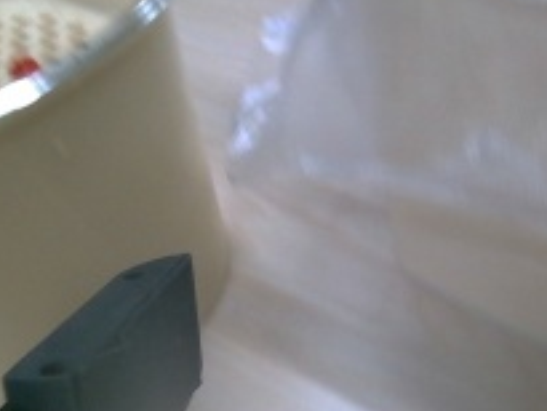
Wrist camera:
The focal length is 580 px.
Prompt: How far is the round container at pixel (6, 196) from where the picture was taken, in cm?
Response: 17.4 centimetres

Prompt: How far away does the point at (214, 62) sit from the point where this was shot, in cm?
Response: 42.1 centimetres

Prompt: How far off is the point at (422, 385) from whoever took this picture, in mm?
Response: 216 millimetres

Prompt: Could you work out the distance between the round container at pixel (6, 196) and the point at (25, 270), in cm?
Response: 2.8 centimetres

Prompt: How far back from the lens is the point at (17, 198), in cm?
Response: 17.6 centimetres

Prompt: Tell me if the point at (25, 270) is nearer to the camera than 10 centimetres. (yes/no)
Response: no

